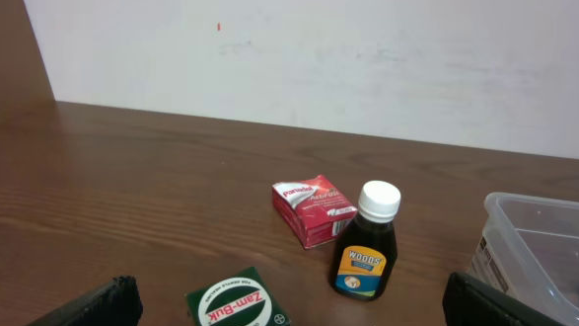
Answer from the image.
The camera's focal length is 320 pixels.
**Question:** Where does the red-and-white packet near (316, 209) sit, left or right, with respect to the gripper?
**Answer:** right

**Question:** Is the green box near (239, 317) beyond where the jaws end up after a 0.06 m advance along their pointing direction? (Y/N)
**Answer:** Y

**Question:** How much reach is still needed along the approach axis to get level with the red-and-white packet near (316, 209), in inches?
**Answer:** about 8.7 in

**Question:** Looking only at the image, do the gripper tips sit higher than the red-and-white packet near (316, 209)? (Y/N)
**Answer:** N

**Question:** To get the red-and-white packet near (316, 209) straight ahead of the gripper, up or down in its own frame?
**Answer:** down

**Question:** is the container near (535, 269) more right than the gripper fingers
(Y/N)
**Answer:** Y

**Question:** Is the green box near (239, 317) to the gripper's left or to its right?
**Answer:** left

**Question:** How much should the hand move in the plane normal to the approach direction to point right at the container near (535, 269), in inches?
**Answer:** right by 6.3 in, down by 2.7 in

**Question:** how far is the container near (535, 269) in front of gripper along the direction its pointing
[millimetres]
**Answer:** about 85 mm

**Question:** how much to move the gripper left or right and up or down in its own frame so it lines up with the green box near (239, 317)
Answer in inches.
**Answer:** left by 1.3 in, down by 5.0 in

